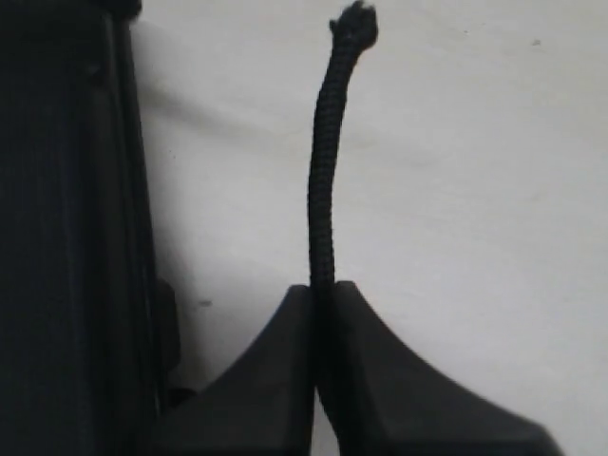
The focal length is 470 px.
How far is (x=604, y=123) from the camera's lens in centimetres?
20.0

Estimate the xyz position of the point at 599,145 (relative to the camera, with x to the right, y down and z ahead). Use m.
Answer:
(0.124, -0.026, 0.197)

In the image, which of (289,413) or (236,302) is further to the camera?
(236,302)

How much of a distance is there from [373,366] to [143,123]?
0.15 meters

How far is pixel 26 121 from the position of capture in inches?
5.24

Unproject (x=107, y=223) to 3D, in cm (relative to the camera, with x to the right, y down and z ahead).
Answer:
(-5.5, 0.4, 13.1)

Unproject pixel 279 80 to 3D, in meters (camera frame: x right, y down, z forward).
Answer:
(-0.010, -0.054, 0.199)

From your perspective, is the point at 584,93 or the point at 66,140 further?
the point at 584,93

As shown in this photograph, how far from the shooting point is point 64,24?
0.14 metres

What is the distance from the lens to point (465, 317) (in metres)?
0.18

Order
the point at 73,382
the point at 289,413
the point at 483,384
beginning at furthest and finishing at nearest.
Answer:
the point at 483,384, the point at 73,382, the point at 289,413

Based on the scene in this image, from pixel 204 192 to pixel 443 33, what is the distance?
4.91 inches

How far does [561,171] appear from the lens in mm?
194

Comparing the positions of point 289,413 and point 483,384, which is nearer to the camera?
point 289,413

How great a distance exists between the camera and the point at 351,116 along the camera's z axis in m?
0.20

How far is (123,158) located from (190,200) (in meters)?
0.04

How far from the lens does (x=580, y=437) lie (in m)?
0.17

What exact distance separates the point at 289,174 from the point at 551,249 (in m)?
0.11

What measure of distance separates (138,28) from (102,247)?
11.5 cm

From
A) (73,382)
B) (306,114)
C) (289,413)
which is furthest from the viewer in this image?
(306,114)

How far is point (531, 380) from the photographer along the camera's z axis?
173 millimetres

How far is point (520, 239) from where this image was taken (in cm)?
18.6

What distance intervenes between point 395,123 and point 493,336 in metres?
0.09
